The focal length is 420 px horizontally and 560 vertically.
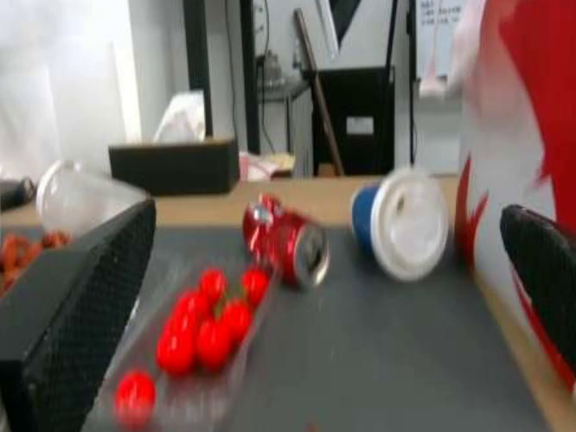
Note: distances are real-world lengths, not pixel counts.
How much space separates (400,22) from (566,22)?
2.516m

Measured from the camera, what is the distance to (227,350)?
33.9 centimetres

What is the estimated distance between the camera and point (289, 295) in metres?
0.451

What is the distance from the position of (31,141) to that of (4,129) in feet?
0.224

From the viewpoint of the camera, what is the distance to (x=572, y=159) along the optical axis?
0.885 ft

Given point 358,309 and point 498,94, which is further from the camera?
point 358,309

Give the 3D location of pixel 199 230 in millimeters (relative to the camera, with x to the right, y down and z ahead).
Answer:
(-133, 16, 638)

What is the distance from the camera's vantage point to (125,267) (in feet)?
0.335

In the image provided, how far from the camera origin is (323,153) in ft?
9.645

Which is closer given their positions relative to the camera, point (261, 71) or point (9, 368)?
point (9, 368)

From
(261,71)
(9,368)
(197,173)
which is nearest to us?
(9,368)

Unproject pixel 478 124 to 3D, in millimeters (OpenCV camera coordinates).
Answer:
(184, -66, 402)

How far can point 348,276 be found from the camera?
0.480 metres

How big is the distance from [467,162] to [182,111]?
0.542 metres

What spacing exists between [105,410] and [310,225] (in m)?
0.234

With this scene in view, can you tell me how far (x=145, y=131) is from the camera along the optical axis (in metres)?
0.901

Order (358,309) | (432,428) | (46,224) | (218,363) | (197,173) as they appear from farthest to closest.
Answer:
(197,173) → (46,224) → (358,309) → (218,363) → (432,428)

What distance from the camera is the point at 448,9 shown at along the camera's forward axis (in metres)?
2.412

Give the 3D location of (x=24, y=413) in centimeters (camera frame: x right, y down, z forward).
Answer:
(-4.3, 2.4, 7.0)

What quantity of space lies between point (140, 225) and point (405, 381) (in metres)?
0.266

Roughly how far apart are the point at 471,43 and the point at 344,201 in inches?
17.58

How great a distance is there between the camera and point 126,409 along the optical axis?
28.7 centimetres

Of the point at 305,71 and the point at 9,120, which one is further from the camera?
the point at 305,71
